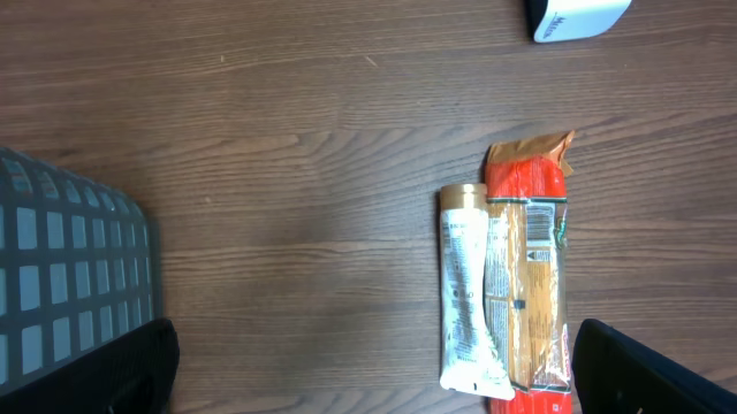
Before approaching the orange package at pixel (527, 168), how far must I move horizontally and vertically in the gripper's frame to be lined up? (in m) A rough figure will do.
Right 0.16m, down 0.05m.
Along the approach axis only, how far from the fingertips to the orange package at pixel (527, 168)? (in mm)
279mm.
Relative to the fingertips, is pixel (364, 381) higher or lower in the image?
Lower.
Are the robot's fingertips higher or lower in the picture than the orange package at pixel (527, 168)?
Lower.
